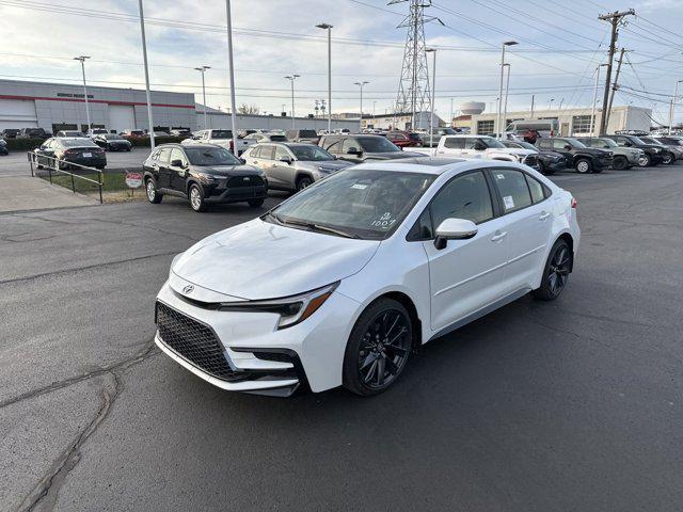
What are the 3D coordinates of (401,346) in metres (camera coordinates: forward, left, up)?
(3.74, -0.44, -0.66)

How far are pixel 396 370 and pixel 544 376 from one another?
1179 millimetres

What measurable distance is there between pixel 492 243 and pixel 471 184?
0.56 meters

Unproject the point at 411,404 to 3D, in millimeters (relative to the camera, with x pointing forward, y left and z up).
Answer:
(3521, -479, -1020)

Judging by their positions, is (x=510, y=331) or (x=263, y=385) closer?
(x=263, y=385)

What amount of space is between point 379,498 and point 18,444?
85.6 inches

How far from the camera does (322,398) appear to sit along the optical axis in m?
3.60

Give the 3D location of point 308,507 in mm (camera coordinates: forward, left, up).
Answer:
(2576, 163, -1260)

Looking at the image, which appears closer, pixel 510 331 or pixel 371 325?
pixel 371 325

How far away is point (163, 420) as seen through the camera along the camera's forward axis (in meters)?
3.31

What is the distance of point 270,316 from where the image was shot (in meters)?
3.10

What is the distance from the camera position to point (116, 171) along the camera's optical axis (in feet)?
78.6

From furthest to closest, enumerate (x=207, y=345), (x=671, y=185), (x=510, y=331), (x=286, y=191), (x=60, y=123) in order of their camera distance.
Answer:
(x=60, y=123) → (x=671, y=185) → (x=286, y=191) → (x=510, y=331) → (x=207, y=345)

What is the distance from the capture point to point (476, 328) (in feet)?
16.0

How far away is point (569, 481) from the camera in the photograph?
9.02ft

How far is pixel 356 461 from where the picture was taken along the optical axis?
293 centimetres

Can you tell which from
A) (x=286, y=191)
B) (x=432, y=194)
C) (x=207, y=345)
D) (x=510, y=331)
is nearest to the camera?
(x=207, y=345)

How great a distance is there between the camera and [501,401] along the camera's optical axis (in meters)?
3.56

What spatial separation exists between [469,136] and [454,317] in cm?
1987

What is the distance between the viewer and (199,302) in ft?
10.8

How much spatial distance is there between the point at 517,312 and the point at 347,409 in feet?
8.60

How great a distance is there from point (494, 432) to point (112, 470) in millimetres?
2251

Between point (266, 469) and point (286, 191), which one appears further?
point (286, 191)
